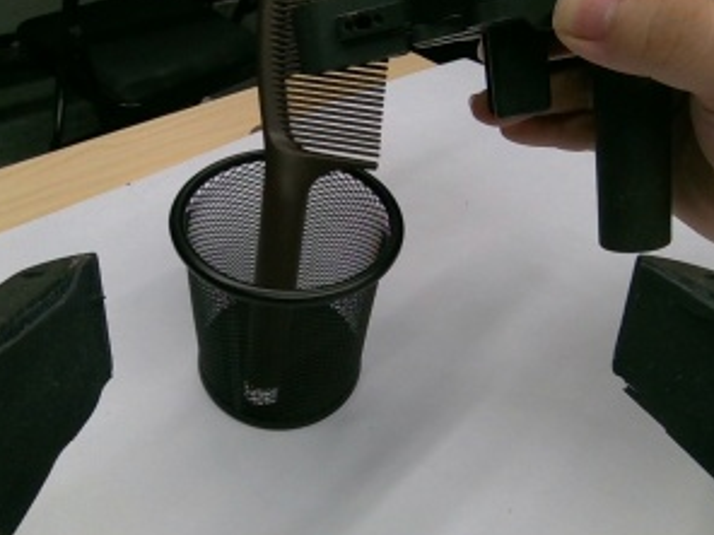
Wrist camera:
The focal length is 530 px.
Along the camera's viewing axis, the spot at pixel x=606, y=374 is 11.5 inches out.
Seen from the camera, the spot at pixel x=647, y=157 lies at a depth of 7.1 inches.
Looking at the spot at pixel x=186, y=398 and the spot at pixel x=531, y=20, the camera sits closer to the spot at pixel x=531, y=20.
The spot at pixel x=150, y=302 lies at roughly 11.3 inches from the camera.
